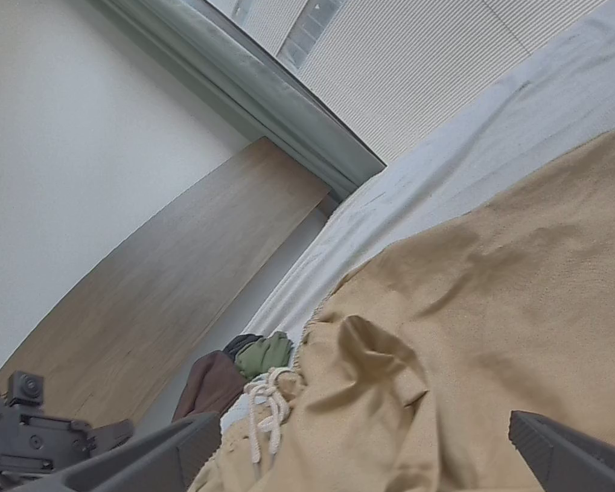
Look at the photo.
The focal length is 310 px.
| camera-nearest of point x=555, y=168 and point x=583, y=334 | point x=583, y=334 |
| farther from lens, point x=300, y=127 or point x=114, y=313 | point x=300, y=127 |
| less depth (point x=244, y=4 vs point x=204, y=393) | point x=204, y=393 |
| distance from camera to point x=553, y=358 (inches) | 4.2 |
